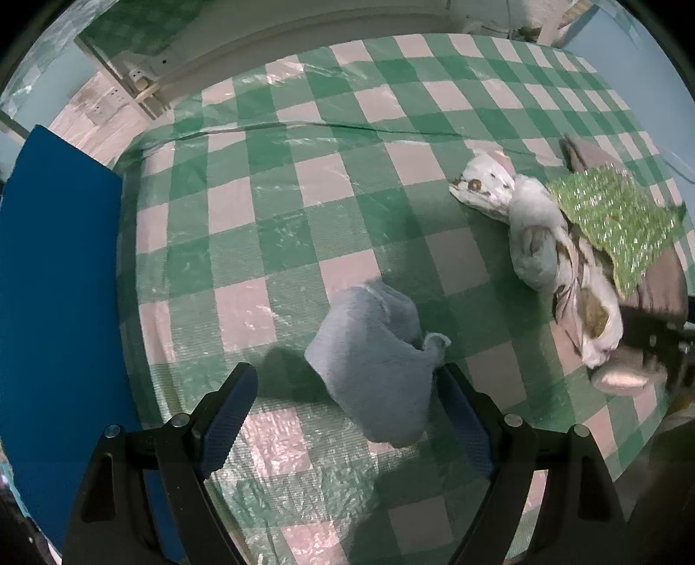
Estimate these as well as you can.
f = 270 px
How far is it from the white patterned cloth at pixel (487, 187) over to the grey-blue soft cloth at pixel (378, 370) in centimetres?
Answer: 11.6
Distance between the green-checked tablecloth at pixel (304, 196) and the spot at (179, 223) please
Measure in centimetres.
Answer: 8.2
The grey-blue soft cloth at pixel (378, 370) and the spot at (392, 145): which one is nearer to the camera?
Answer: grey-blue soft cloth at pixel (378, 370)
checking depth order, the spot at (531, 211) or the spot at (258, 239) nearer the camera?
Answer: spot at (531, 211)
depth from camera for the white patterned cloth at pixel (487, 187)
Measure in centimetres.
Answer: 12.8
